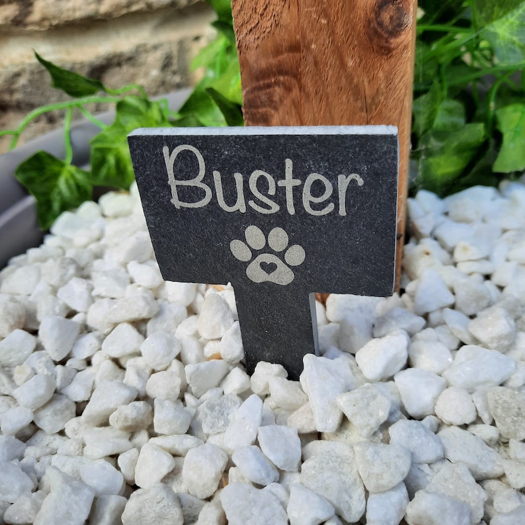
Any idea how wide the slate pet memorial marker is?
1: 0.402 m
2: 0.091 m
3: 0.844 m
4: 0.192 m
2: 0.091 m
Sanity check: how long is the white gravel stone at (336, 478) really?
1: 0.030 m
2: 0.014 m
1: 0.030 m
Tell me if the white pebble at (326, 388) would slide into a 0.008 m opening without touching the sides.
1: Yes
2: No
2: No
